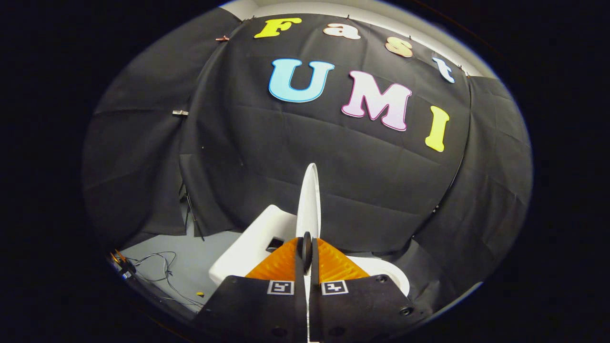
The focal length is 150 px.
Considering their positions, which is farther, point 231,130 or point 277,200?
point 277,200

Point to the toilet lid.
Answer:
[310, 204]

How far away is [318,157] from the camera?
2.611ft

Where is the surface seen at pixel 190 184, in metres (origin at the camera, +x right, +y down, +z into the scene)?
(-0.764, 0.074, 0.762)

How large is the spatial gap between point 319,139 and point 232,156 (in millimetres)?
519

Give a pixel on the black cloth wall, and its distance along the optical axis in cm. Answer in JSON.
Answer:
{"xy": [267, 143], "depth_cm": 79.1}

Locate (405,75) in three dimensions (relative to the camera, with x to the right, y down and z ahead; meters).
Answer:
(0.549, -0.644, 0.553)

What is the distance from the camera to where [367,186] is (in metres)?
0.82

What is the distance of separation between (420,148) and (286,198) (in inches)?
34.48

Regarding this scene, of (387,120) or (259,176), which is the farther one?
(259,176)

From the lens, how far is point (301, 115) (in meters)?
0.72

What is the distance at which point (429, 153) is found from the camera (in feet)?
2.28

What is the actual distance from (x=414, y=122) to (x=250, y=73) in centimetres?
95.9

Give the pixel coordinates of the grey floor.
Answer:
(200, 259)

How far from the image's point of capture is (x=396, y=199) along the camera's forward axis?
82.8 cm

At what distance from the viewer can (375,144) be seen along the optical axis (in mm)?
733

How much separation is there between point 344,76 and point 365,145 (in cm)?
43.9

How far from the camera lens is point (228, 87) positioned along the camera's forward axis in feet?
2.12

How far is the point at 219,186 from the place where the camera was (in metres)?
0.92
